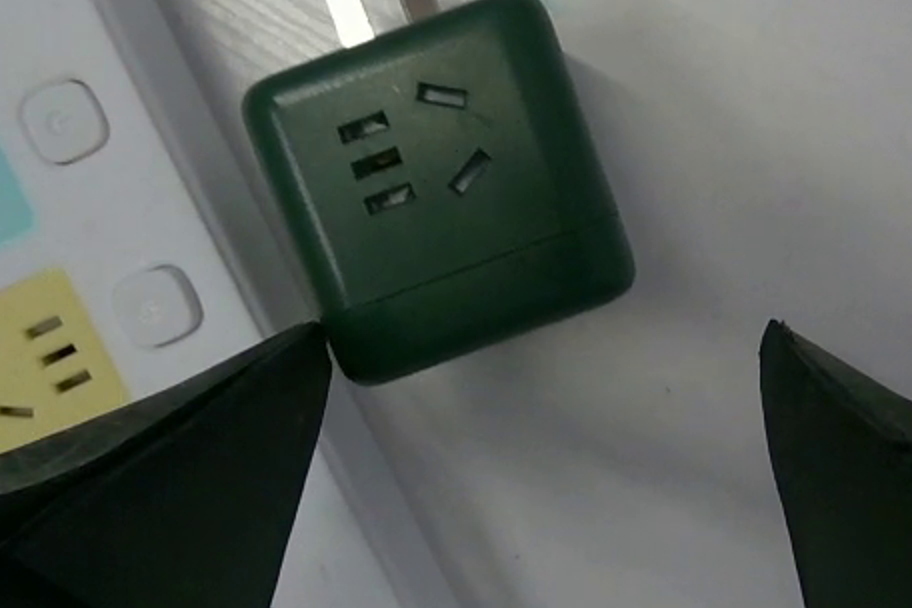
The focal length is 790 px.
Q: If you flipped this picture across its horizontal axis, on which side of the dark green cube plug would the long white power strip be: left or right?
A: left
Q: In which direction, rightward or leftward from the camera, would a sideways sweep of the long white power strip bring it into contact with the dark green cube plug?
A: rightward
